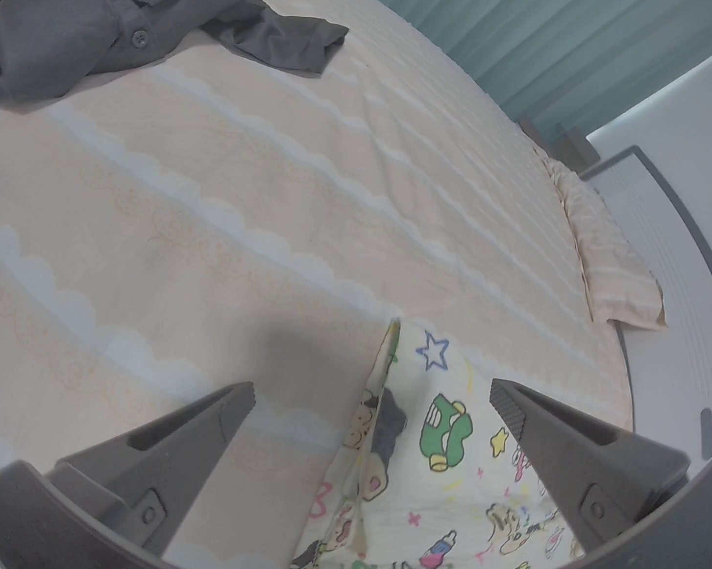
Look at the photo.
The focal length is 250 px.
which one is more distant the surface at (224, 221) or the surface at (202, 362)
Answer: the surface at (224, 221)
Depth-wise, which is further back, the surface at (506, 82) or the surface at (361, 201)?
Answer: the surface at (506, 82)
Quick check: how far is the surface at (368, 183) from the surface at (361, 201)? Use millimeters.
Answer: 21 millimetres
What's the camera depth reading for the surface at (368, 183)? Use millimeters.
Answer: 189 millimetres
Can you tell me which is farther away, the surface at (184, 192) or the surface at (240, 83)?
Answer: the surface at (240, 83)
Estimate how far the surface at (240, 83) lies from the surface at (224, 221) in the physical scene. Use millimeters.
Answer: 131 millimetres
